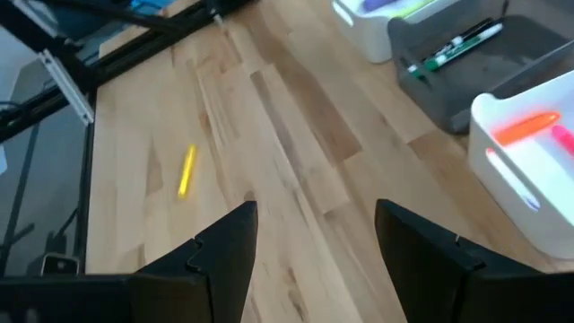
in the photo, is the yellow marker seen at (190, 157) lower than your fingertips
no
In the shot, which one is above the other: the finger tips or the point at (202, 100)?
the point at (202, 100)
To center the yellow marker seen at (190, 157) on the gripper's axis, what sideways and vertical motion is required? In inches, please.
left by 6.3 inches, down by 3.5 inches
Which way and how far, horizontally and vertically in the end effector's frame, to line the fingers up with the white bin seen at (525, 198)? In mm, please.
right by 167 millimetres, down by 48 millimetres
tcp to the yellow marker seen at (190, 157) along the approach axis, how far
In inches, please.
~12.0 inches
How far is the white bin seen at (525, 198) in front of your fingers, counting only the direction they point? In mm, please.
~100 millimetres
